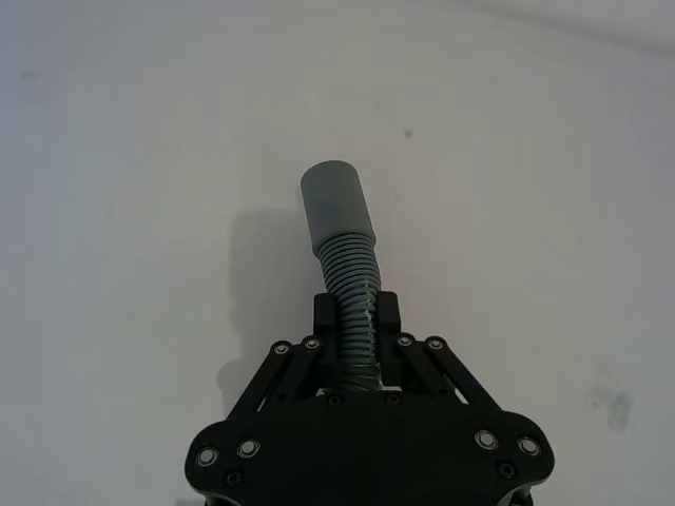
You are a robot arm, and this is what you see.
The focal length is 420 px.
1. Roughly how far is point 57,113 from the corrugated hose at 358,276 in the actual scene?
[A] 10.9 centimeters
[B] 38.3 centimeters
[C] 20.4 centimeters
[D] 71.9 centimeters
[C] 20.4 centimeters
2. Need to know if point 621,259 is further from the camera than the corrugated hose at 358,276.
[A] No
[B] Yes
[B] Yes
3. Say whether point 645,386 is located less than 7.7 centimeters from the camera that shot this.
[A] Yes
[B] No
[B] No
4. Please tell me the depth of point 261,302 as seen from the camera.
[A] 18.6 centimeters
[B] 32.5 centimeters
[A] 18.6 centimeters
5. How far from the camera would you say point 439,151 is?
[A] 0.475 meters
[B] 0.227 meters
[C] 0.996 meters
[B] 0.227 meters
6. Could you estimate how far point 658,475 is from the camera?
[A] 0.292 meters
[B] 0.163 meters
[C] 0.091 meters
[B] 0.163 meters
